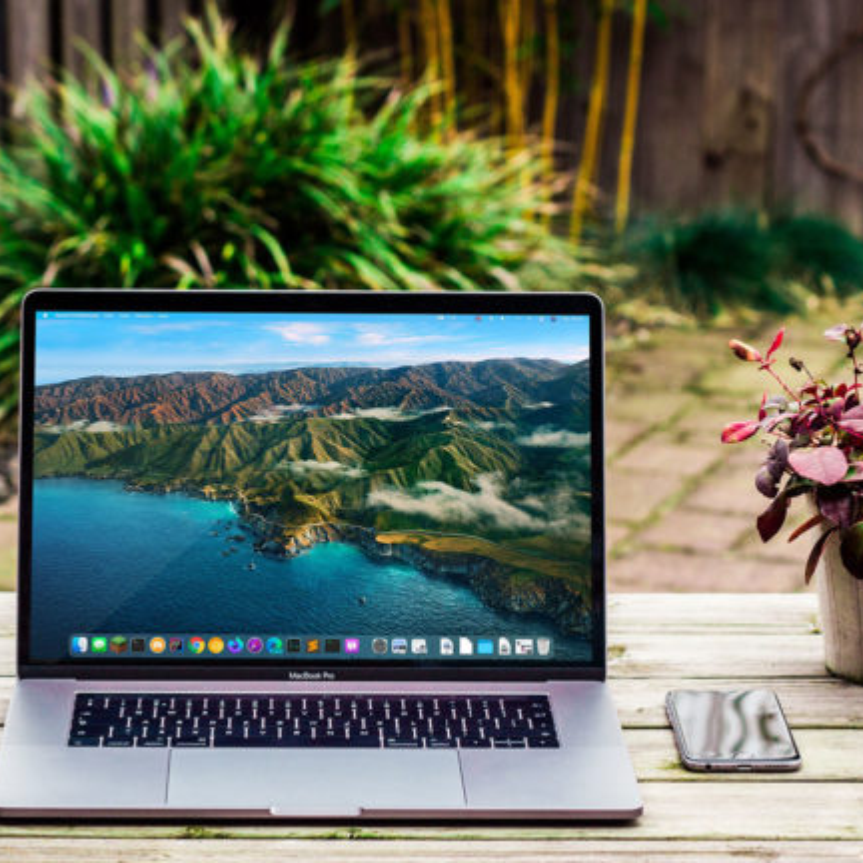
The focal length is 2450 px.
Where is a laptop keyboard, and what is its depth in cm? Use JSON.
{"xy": [312, 722], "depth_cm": 141.6}
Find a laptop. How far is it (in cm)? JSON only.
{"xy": [312, 560], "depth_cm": 145.7}
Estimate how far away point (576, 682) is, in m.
1.455
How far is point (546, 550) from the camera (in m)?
1.459
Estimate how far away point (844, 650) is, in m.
1.510
